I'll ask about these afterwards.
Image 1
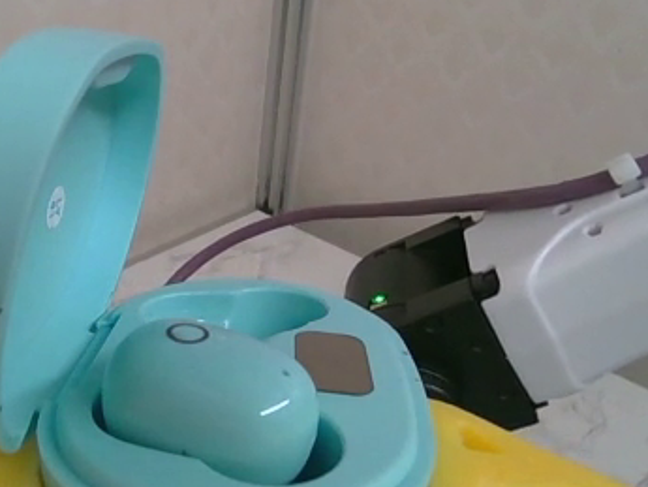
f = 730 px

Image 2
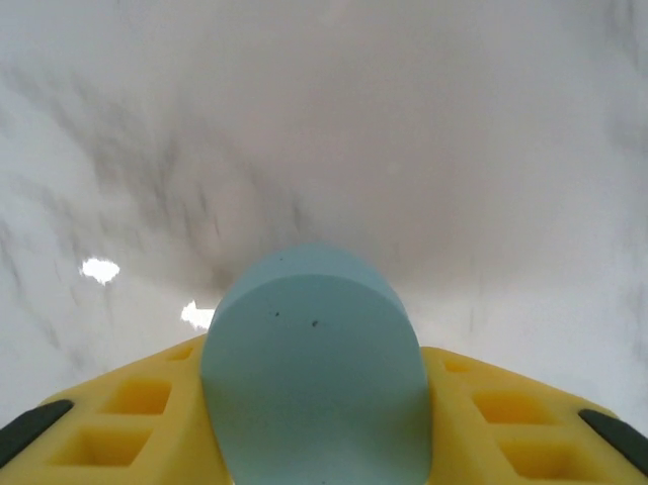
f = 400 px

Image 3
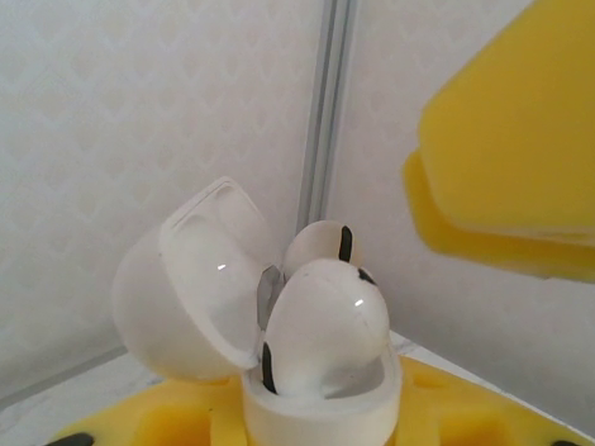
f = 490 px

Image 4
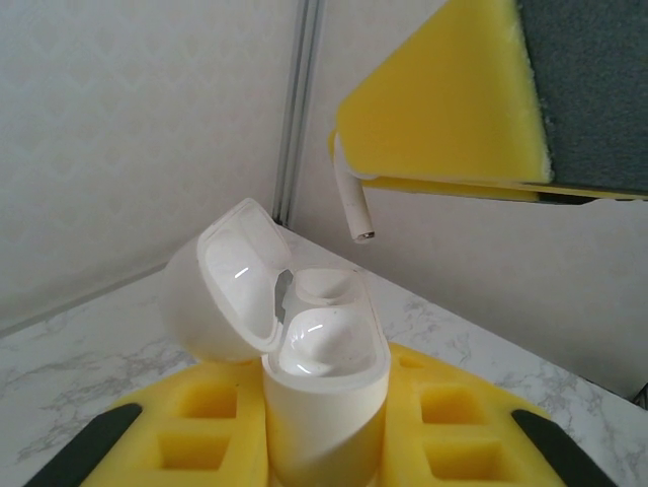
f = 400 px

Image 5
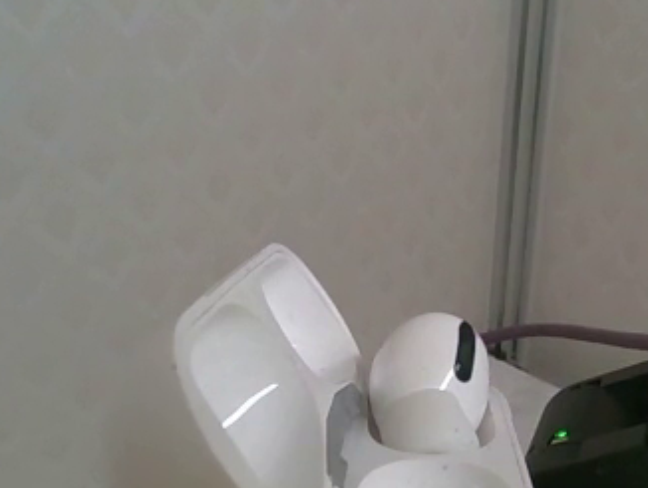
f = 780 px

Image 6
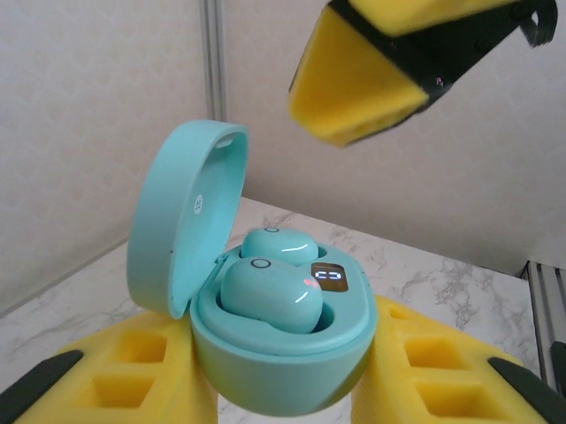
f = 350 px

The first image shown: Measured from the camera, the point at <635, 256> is 24.8 centimetres away.
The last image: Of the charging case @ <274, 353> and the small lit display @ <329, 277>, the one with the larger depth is the small lit display.
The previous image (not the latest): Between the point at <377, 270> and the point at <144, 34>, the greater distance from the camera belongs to the point at <377, 270>.
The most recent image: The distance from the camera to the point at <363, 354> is 6.3 centimetres.
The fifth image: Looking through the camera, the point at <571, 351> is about 88.2 centimetres away.
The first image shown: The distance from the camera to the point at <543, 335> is 25.7 centimetres.
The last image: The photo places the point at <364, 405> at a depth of 6.7 centimetres.
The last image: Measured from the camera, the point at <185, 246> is 7.9 centimetres away.
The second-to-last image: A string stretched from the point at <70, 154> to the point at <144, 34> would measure 9.6 centimetres.
